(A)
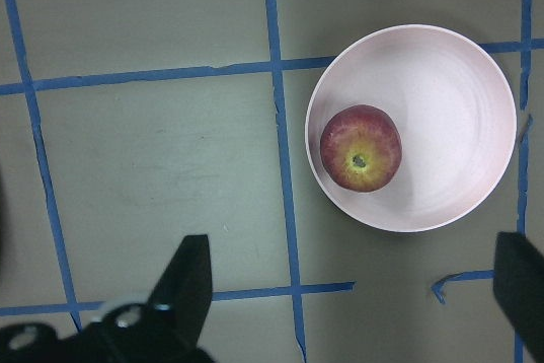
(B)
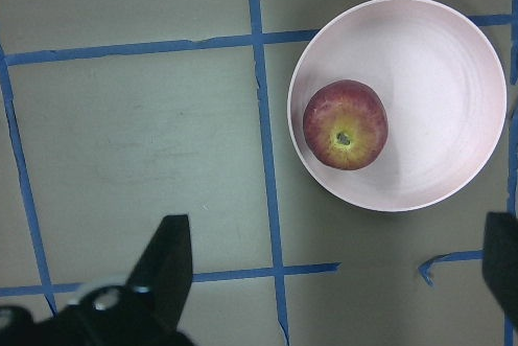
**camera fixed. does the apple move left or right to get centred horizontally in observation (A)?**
left

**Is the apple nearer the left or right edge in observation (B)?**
right

